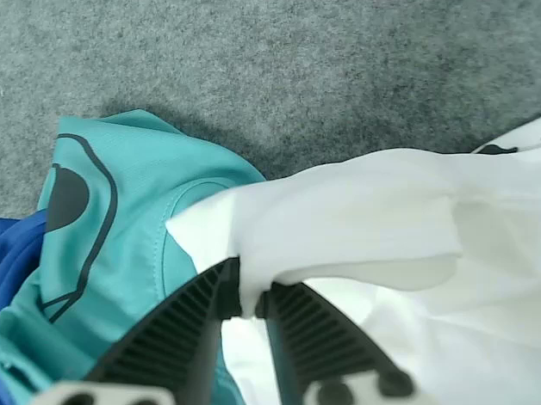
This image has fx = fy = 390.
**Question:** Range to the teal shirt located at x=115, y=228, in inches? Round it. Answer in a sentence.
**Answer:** The teal shirt located at x=115, y=228 sits 8 inches from the camera.

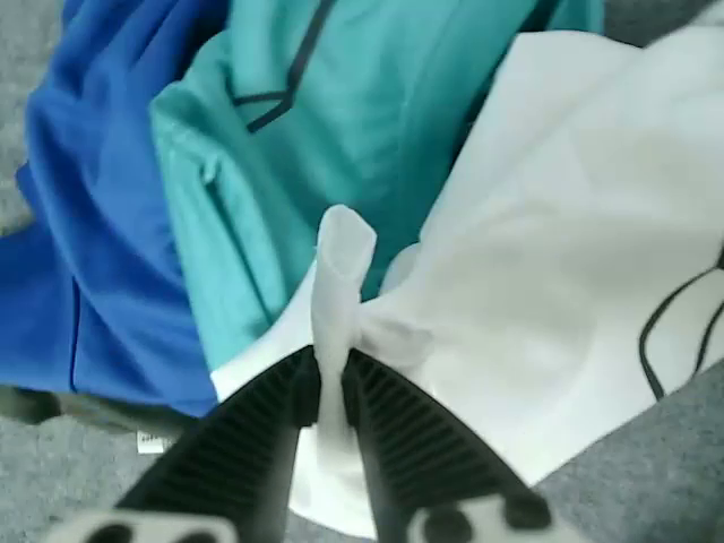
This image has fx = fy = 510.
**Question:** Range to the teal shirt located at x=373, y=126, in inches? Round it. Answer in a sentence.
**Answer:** The teal shirt located at x=373, y=126 sits 6 inches from the camera.

